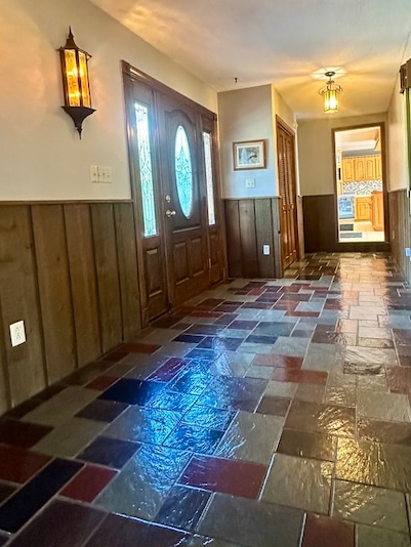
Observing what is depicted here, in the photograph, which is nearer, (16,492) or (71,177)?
(16,492)

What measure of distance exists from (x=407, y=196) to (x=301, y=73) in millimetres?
1778

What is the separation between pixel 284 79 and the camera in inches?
154

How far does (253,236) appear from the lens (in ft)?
15.1

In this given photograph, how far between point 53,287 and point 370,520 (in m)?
1.86

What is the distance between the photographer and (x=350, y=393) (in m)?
1.81

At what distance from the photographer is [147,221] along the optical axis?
319 centimetres

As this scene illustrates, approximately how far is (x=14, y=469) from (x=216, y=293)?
2630 millimetres

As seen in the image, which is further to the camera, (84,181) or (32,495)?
(84,181)

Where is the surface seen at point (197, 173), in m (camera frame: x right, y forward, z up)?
(-0.07, 3.97, 1.13)

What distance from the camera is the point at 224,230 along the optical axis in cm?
465

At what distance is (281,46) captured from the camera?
3032 mm

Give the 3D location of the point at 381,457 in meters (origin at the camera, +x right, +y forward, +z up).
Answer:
(0.66, 1.38, -0.66)

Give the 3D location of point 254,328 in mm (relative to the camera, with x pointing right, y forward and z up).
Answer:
(392, 2839, -387)

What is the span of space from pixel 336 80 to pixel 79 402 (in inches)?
162

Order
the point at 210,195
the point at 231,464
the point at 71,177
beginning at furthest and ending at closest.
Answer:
the point at 210,195 > the point at 71,177 > the point at 231,464

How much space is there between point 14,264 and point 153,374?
949 millimetres

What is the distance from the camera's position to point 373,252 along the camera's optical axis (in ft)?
19.4

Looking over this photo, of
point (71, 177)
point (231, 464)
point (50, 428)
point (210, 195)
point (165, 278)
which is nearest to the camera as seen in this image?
point (231, 464)

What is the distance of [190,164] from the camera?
384 centimetres

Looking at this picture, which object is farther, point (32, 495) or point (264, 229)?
point (264, 229)

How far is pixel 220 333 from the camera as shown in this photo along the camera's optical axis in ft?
9.20

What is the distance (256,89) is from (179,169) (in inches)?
60.8
